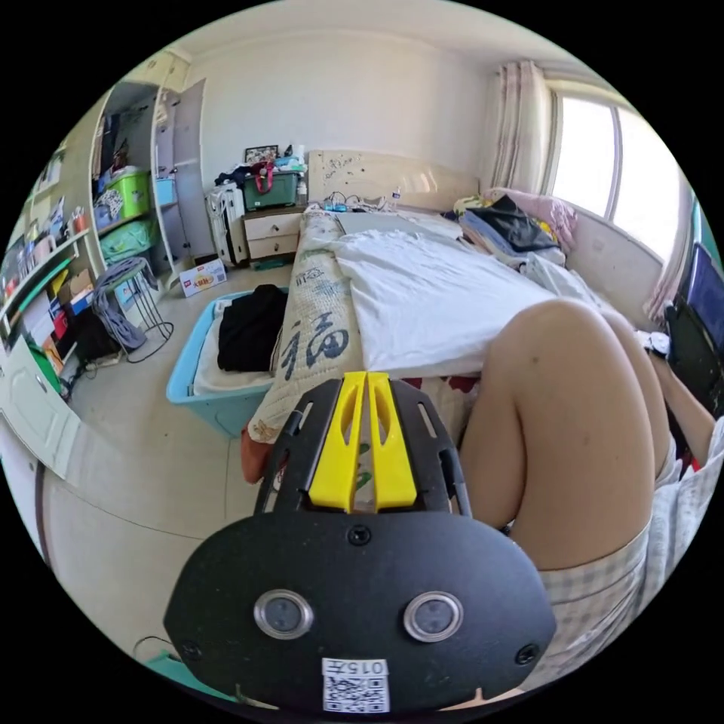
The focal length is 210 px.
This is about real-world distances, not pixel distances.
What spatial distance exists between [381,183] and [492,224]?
1695 mm

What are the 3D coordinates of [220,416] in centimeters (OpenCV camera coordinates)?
(-39.5, 13.0, 48.9)

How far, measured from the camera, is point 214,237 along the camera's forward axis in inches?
52.18

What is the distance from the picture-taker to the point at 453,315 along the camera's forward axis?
0.284 meters

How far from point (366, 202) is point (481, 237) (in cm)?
129.1

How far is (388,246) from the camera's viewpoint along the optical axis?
54.4 centimetres

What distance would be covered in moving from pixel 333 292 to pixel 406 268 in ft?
0.602

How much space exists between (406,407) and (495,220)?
0.923 metres

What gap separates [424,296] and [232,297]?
77.7cm

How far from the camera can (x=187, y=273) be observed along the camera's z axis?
118.6 cm

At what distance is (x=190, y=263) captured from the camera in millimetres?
1666

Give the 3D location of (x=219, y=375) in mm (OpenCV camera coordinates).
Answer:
(-414, 18, 515)

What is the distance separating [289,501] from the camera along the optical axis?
5.7cm

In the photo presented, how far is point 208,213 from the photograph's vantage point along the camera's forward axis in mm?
1168

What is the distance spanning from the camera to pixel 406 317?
27.1 centimetres

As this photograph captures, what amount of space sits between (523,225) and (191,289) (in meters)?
2.141

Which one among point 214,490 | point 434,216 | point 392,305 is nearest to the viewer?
point 392,305

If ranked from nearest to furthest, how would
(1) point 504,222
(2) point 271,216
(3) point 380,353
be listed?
(3) point 380,353
(1) point 504,222
(2) point 271,216

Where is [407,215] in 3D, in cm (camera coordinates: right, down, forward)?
(34.2, -124.7, 143.7)

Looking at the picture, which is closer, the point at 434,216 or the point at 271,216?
the point at 271,216

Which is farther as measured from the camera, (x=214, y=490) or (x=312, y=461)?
(x=214, y=490)

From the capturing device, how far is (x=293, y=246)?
155.7 centimetres

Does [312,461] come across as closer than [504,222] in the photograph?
Yes
